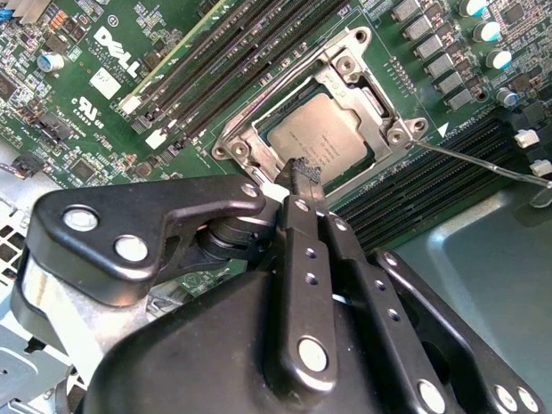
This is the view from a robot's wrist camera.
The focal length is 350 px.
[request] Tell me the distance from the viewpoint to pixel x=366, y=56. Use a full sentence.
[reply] The z-distance from the camera to pixel x=366, y=56 is 17.0 cm.
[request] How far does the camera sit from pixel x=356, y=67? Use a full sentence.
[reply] The z-distance from the camera to pixel x=356, y=67 is 16.8 cm.
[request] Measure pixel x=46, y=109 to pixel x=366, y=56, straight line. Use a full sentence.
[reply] In the real scene, pixel x=46, y=109 and pixel x=366, y=56 are separated by 17.4 cm, point to point.
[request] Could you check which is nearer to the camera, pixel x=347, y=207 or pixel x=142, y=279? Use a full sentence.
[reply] Between pixel x=347, y=207 and pixel x=142, y=279, the one closer to the camera is pixel x=142, y=279.
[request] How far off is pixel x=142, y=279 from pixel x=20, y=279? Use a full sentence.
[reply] Measured point to point, pixel x=20, y=279 and pixel x=142, y=279 are 2.9 cm apart.
